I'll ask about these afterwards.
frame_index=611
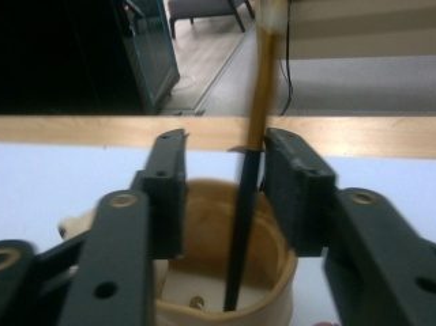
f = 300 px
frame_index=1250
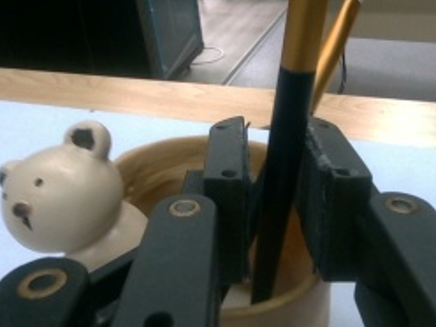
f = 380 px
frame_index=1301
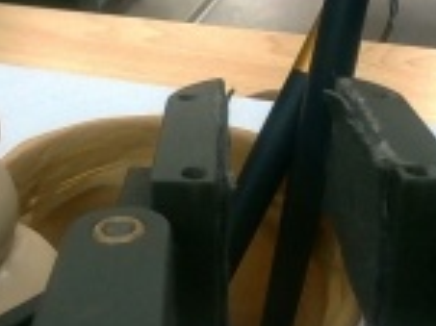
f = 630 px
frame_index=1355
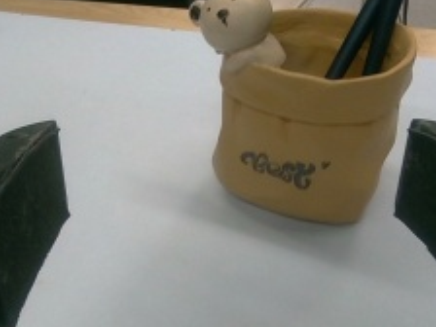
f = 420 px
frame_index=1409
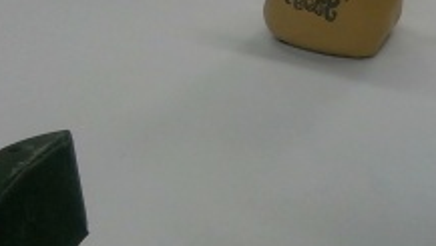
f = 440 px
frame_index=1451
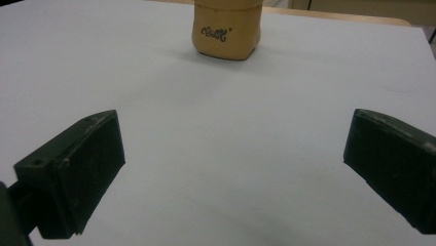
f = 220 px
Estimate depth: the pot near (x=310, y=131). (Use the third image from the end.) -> It's roughly 16.4 centimetres from the lens.
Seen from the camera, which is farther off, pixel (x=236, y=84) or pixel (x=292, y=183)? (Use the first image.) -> Pixel (x=236, y=84) is the more distant one.
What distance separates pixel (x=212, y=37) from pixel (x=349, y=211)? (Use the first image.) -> Around 320.4 centimetres.
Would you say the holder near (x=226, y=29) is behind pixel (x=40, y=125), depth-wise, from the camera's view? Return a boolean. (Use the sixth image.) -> true
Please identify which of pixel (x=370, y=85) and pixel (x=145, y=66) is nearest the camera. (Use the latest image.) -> Pretty sure it's pixel (x=370, y=85).
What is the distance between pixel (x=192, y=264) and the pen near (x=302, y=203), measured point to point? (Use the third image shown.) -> ~2.9 centimetres
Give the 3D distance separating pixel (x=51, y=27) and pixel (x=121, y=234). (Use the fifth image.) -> About 21.6 centimetres, straight-line.
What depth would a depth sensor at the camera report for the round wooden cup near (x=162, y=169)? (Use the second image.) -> 13.6 centimetres.
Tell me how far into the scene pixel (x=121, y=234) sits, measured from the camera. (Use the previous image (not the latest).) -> Roughly 17.3 centimetres.
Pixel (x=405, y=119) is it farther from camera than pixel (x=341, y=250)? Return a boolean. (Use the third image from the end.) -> true
